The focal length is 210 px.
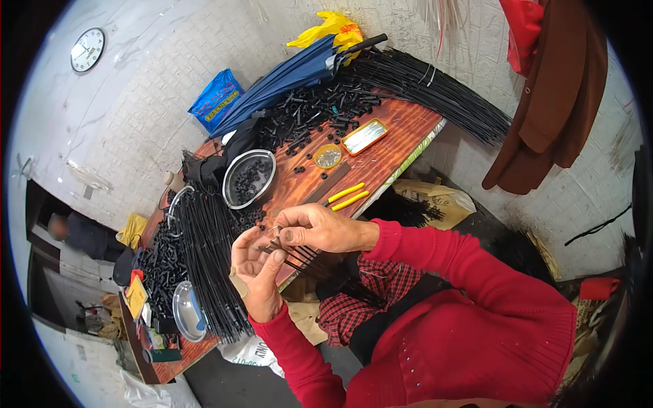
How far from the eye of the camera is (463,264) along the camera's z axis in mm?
275

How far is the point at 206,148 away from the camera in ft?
3.290

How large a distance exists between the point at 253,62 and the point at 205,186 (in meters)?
1.707

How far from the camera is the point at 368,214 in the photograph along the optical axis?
130.1 centimetres

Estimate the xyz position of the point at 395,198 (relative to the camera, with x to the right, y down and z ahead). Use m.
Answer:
(0.404, -0.001, 1.242)

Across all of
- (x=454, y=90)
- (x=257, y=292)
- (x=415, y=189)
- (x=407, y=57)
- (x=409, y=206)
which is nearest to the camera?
(x=257, y=292)

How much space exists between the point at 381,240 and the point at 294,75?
0.707m

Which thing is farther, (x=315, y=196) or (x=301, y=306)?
(x=301, y=306)

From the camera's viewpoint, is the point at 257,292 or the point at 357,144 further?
the point at 357,144

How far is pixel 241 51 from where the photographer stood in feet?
5.148

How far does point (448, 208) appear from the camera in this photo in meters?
1.168

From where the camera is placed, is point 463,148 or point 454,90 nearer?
point 454,90

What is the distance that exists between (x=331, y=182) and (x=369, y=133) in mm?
198

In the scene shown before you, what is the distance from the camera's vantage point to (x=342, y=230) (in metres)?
0.269

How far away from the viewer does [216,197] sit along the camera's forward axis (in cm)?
68.8

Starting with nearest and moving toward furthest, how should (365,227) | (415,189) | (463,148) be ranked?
1. (365,227)
2. (463,148)
3. (415,189)

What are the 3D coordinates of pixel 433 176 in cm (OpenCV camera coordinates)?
(71.6, -15.3, 132.3)

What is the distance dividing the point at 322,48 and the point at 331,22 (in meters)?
0.162

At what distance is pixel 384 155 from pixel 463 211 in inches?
35.38

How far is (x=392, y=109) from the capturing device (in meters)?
0.655

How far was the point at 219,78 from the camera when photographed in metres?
1.442

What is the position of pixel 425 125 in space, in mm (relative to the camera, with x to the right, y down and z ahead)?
(306, -232, 590)

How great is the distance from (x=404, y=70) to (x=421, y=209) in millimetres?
873
